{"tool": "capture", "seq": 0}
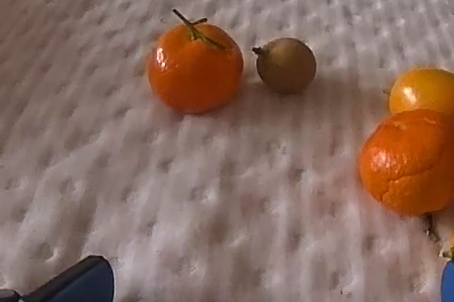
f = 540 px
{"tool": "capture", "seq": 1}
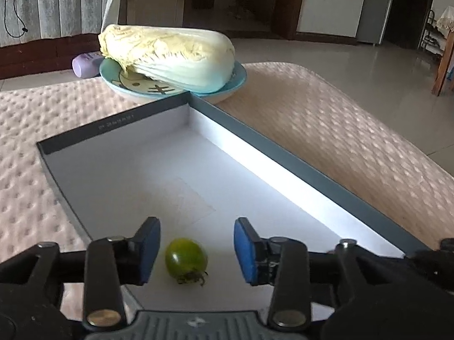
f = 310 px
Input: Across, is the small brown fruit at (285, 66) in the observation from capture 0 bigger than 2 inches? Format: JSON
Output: {"value": false}
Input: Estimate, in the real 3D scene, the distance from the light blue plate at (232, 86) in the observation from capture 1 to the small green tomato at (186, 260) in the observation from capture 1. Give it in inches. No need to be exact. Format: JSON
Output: {"value_in": 11}
